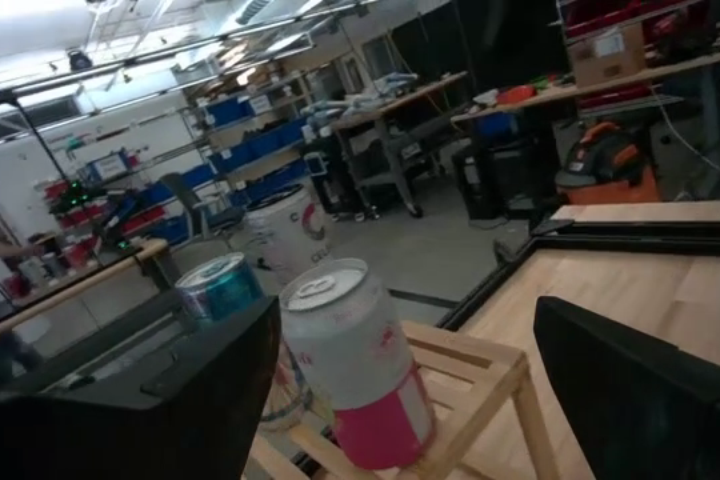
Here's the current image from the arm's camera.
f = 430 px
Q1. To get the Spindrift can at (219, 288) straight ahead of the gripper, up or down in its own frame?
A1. Down.

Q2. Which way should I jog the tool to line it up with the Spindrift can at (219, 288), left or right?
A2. Left.

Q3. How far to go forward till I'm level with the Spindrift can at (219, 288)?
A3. Around 168 mm.

